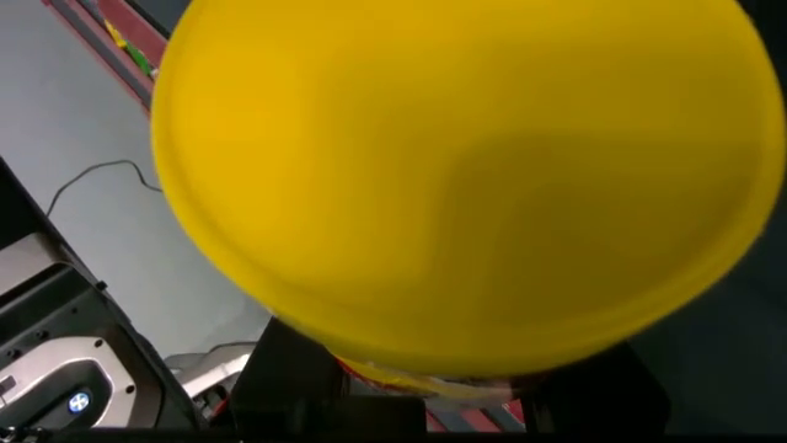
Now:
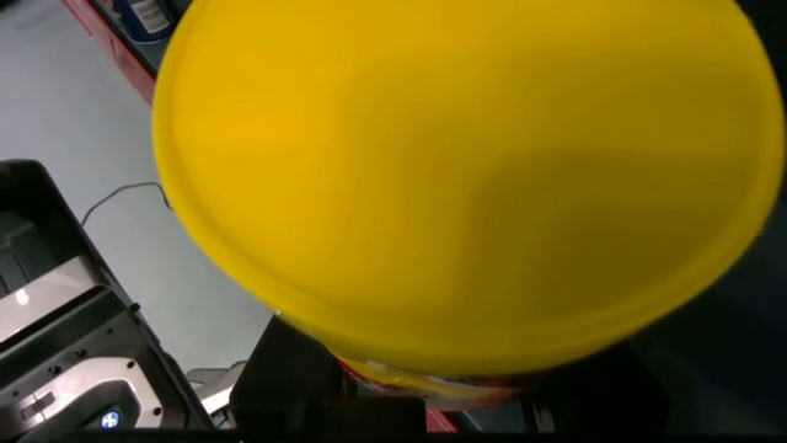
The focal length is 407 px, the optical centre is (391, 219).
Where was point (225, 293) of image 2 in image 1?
[205, 274]
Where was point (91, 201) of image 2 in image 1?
[62, 181]
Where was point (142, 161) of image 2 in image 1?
[114, 139]
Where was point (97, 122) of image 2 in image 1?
[64, 98]
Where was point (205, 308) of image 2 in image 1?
[185, 289]
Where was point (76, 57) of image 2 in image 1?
[39, 28]
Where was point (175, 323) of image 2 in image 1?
[152, 304]
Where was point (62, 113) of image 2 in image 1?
[24, 87]
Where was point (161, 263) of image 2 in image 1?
[137, 244]
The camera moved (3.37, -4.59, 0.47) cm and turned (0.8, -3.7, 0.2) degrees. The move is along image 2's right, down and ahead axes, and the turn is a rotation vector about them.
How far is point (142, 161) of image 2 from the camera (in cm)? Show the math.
Same point in image 1: (114, 139)
Lens distortion: small
Without the rotation = (114, 139) rotated by (-0.8, 3.7, -0.2) degrees = (151, 149)
Shift in y = 149 - 161 = -12 px
Pixels from centre = 149 - 219 = -70 px
Depth = (focal length · move down - pixels from centre · move ahead) / shift = (407 · (-4.59) - (-70) · 0.47) / (-12) = (-1868.13 - (-32.9)) / (-12) = -1835.23 / (-12) = 152.9 cm
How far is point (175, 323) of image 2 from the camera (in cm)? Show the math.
Same point in image 1: (152, 304)
Lens distortion: small
Without the rotation = (152, 304) rotated by (-0.8, 3.7, -0.2) degrees = (186, 308)
Shift in y = 308 - 323 = -15 px
Pixels from centre = 308 - 219 = 89 px
Depth = (focal length · move down - pixels from centre · move ahead) / shift = (407 · (-4.59) - 89 · 0.47) / (-15) = (-1868.13 - 41.83) / (-15) = -1909.96 / (-15) = 127.3 cm
